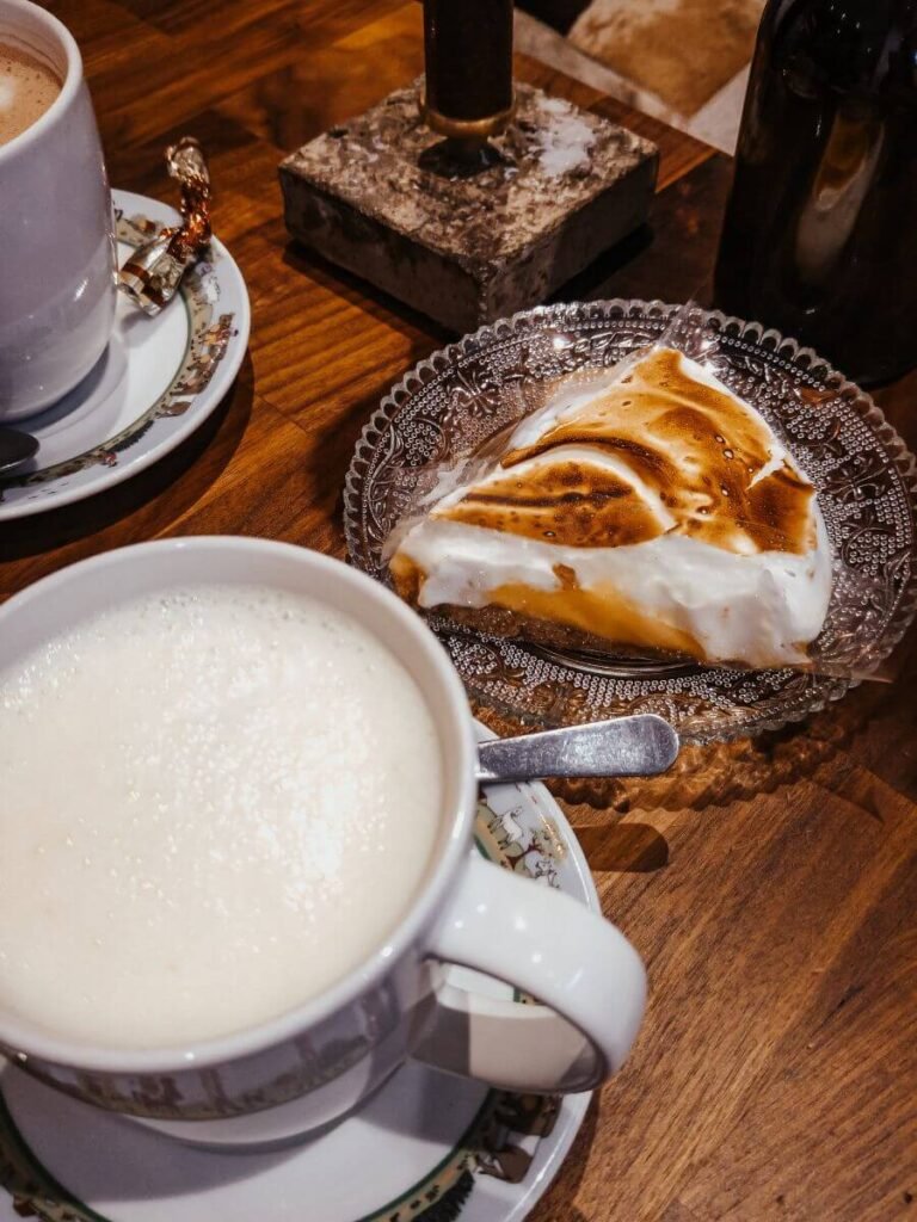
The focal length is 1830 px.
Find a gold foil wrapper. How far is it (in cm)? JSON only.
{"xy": [174, 240], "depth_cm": 54.9}
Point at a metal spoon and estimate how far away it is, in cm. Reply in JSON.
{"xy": [583, 752], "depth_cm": 42.3}
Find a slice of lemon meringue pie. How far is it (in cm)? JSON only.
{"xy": [632, 528], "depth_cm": 47.2}
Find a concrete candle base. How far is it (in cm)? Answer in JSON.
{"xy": [467, 208], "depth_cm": 55.7}
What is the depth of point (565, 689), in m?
0.46
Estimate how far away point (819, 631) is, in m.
0.47
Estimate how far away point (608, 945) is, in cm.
33.7
